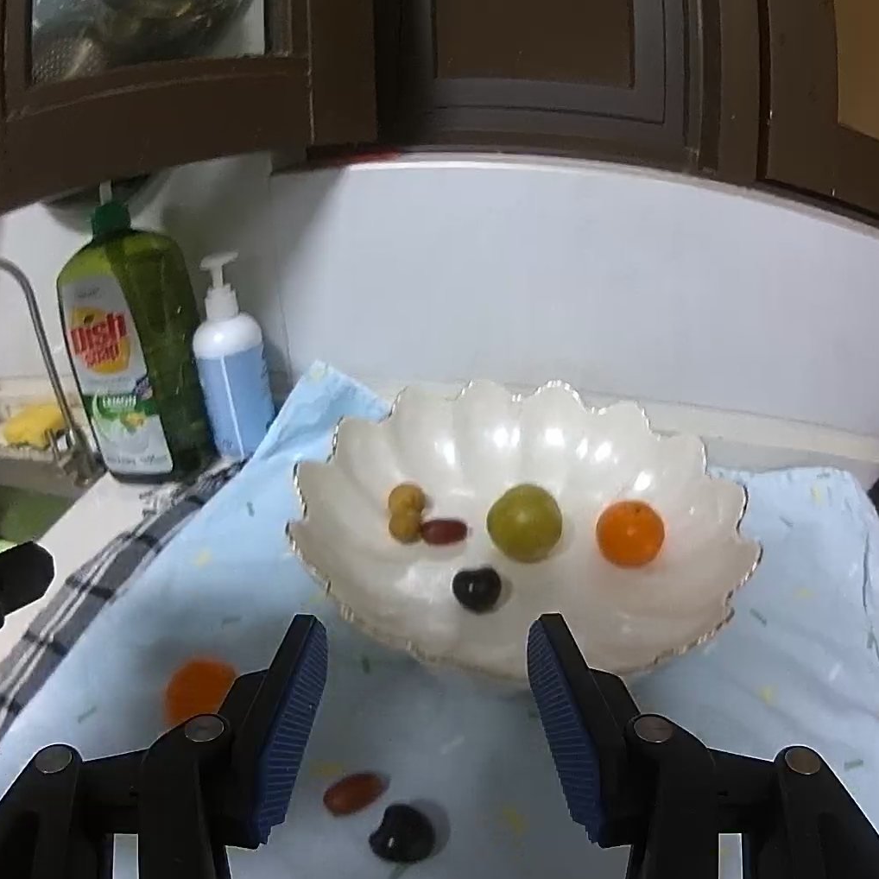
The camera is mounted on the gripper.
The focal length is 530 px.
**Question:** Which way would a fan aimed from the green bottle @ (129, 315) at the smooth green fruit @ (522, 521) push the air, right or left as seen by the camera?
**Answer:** right

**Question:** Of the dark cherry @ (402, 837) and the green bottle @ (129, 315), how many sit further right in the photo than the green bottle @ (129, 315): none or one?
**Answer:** one

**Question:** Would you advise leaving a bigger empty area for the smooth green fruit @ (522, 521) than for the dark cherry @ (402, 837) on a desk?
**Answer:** yes

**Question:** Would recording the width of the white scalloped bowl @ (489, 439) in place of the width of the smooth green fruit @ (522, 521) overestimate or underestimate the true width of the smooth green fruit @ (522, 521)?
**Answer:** overestimate

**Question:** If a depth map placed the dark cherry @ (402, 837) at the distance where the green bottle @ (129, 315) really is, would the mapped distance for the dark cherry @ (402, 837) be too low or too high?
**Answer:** too high

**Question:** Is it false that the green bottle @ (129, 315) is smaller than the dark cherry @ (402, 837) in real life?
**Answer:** yes

